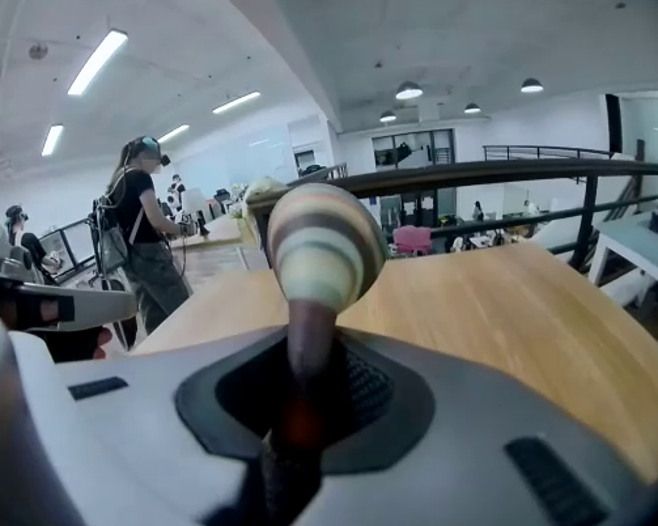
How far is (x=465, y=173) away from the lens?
54.2 cm

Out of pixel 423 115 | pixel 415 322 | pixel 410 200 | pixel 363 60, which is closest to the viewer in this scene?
pixel 415 322

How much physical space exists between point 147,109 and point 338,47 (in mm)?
4690

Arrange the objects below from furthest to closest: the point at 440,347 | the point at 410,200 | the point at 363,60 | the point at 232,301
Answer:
1. the point at 410,200
2. the point at 363,60
3. the point at 232,301
4. the point at 440,347

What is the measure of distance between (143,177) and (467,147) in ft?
26.36

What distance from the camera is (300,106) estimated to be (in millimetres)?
3864

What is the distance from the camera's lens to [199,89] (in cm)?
291.7

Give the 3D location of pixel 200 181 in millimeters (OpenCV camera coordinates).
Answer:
(-3853, -2368, 4831)

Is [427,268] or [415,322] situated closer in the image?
[415,322]

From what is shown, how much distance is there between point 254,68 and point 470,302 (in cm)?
529.9

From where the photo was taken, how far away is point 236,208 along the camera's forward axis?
1.20 meters

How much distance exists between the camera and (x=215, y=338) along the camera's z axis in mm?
418

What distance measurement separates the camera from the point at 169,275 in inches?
39.89

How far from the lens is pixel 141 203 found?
795 millimetres

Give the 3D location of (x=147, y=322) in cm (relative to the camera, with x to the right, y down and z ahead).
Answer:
(-119.9, 45.6, 101.4)

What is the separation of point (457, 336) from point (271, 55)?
16.533 ft

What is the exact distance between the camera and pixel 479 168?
528mm

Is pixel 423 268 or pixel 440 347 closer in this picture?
pixel 440 347

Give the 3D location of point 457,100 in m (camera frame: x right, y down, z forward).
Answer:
(4.111, -4.738, 4.240)

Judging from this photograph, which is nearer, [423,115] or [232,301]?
[232,301]

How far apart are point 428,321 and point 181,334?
0.59 m

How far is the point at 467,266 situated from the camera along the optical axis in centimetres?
51.9

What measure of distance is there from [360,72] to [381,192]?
480.7cm
